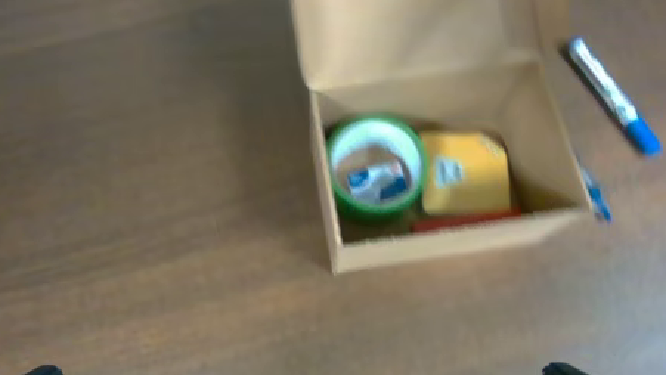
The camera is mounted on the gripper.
distance from camera to point x=130, y=298: 42.5 centimetres.
measured depth of point x=204, y=309: 42.3 centimetres.
point x=50, y=288 camera depth: 42.7 centimetres.
point x=222, y=297 camera distance: 42.8 centimetres.
Distance (point x=361, y=236, point x=585, y=287): 20.7 centimetres.
range to point x=90, y=306: 42.2 centimetres.
distance camera to point x=361, y=236: 44.6 centimetres.
